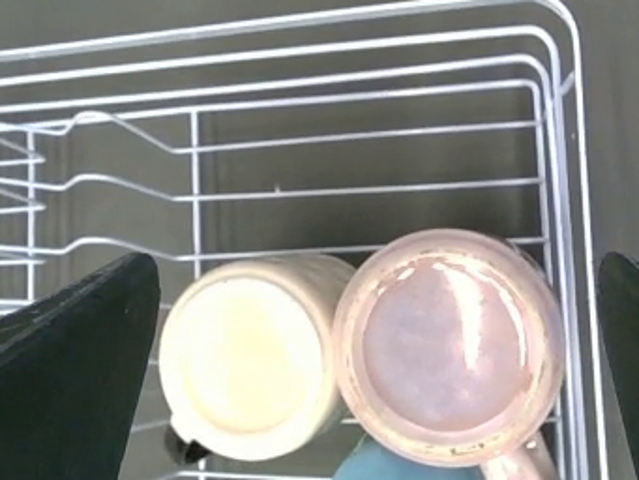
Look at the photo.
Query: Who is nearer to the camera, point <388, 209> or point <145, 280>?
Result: point <145, 280>
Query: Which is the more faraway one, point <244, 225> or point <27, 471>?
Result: point <244, 225>
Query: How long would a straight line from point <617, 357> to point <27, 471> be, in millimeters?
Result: 100
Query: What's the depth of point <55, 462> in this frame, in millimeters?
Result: 111
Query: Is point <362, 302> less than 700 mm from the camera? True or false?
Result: True
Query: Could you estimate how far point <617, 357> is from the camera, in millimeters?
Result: 135
